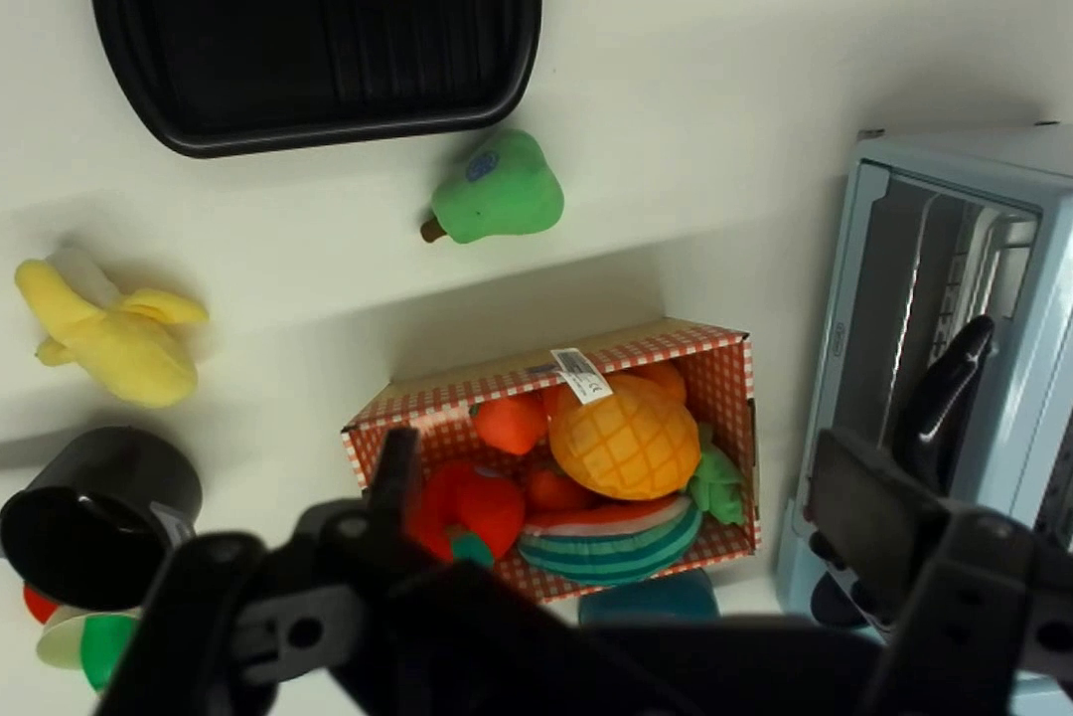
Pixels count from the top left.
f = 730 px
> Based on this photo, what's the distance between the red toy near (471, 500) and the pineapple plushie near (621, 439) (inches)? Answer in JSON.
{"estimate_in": 5.2}
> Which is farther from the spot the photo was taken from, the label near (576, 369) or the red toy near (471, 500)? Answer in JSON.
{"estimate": "red toy"}
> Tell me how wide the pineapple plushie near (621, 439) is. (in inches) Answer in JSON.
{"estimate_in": 3.8}
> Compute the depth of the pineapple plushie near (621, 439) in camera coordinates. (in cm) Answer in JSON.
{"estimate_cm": 44.6}
